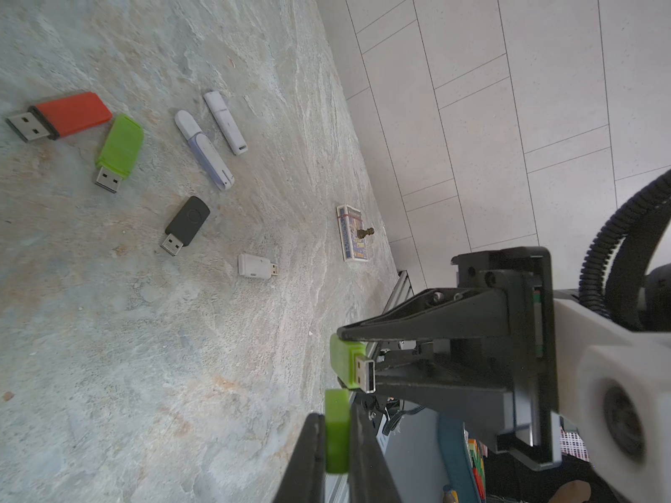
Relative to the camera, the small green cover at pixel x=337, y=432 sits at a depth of 3.2 in.
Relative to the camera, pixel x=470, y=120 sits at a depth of 22.6 in.
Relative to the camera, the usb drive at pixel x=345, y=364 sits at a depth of 5.4 in.
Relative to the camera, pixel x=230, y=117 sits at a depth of 11.3 in.
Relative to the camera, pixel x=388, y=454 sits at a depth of 16.8 in.
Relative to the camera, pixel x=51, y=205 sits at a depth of 6.3 in.
